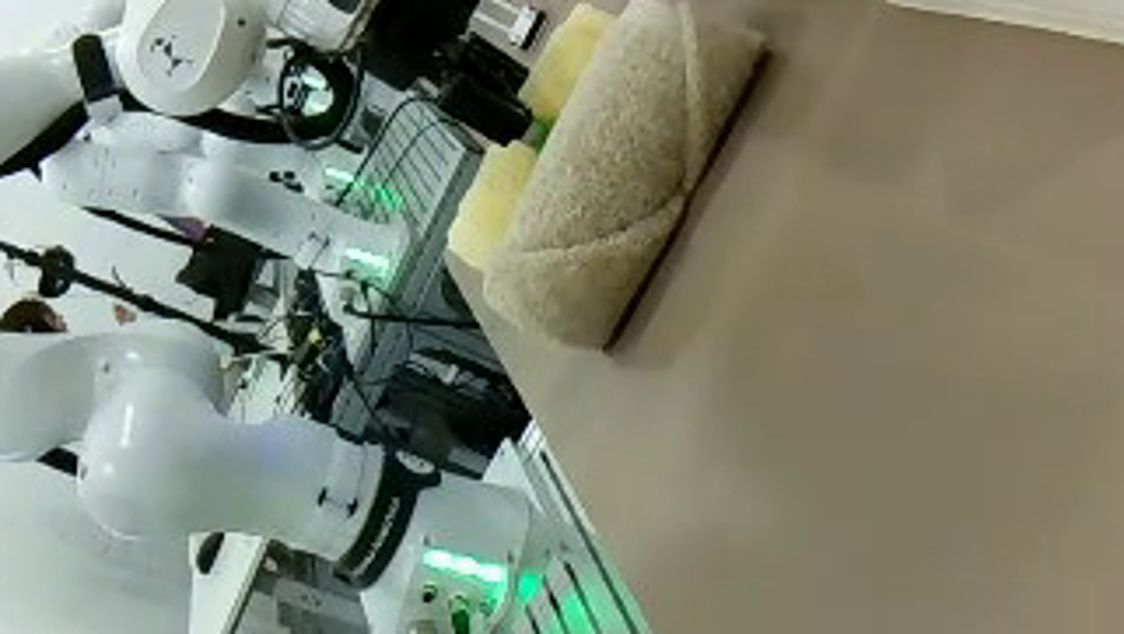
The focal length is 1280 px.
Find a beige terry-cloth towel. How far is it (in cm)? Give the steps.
Location: (656, 99)
Edge pixels: (535, 332), (695, 20)
Size in pixels = sqrt((695 - 535)^2 + (332 - 20)^2) = 351 px
Physical size ≈ 20.2 cm
Distance from the camera = focal length * physical size / size in pixels = 1280 * 20.2 / 351 = 73.7 cm
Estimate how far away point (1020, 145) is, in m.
0.464
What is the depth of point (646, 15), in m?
0.703
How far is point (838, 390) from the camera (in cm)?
52.3
